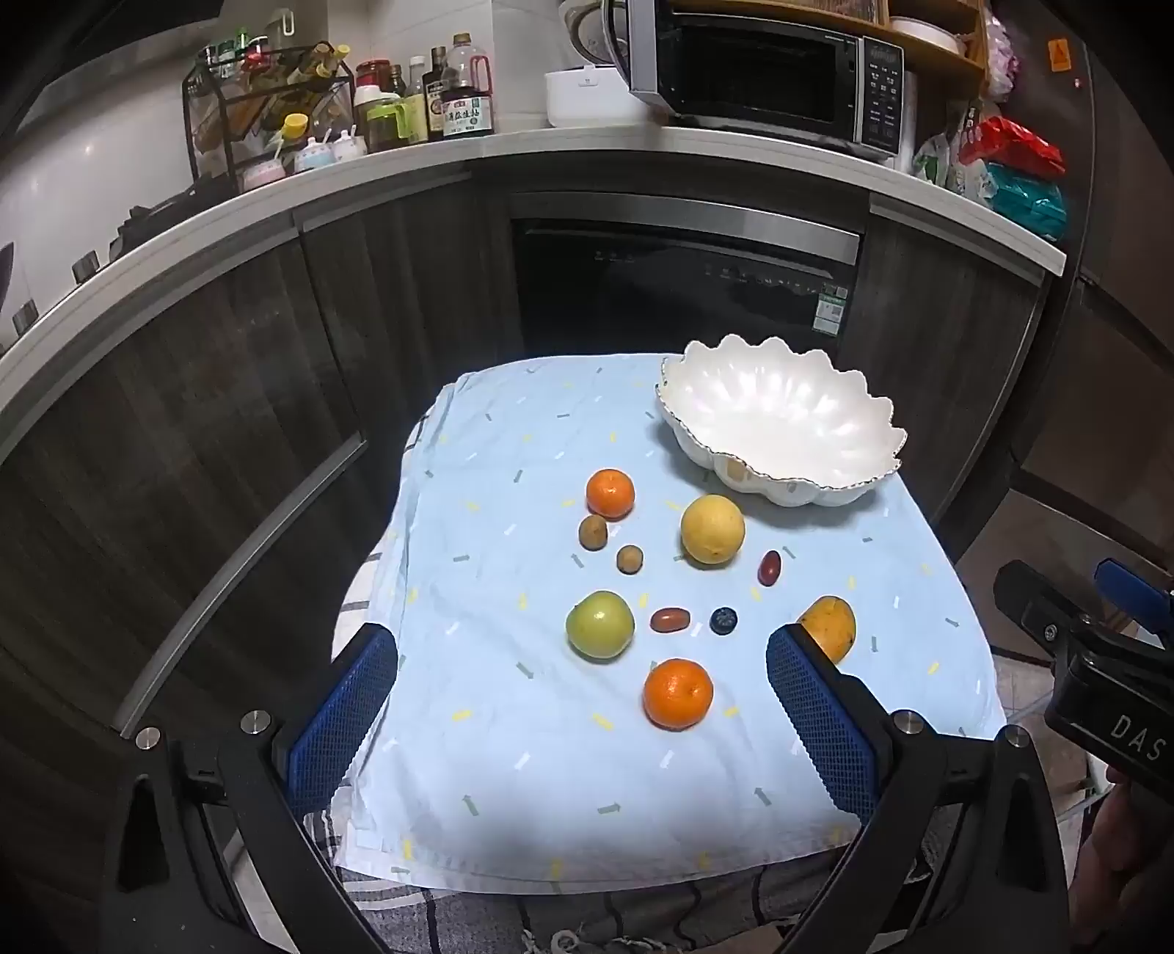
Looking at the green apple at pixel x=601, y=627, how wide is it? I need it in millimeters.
46
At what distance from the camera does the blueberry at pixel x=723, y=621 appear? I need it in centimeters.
32.3
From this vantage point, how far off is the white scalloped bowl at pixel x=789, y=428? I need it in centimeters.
49.7
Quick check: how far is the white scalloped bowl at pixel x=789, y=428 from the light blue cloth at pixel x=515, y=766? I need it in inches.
18.1
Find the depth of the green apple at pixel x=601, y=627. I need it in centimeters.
29.3
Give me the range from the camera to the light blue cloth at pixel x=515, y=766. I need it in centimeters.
25.8
